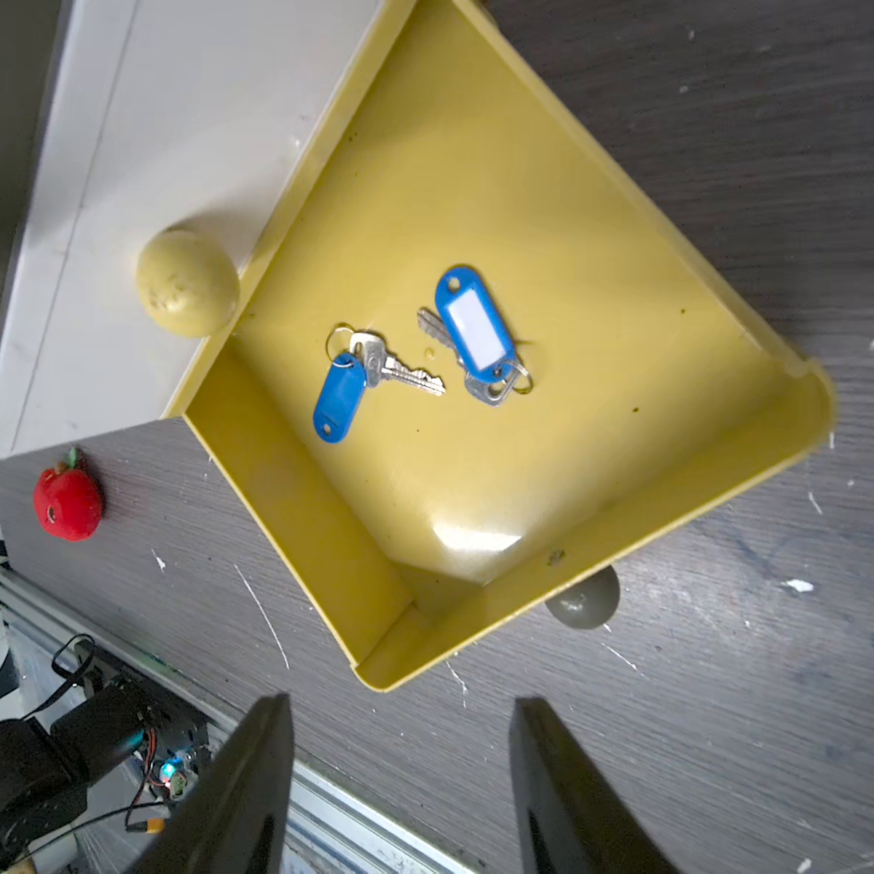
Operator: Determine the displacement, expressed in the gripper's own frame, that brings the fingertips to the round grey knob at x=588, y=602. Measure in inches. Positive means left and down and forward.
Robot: -2.5, 1.6, 2.8
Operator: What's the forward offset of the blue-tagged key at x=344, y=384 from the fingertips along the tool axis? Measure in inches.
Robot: 6.9
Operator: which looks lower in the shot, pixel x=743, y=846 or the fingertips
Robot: Pixel x=743, y=846
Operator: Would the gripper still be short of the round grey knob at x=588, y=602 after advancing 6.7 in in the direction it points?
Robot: No
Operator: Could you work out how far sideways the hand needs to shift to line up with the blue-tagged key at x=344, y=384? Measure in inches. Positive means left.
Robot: 1.5
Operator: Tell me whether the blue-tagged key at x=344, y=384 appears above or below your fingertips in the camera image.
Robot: Above
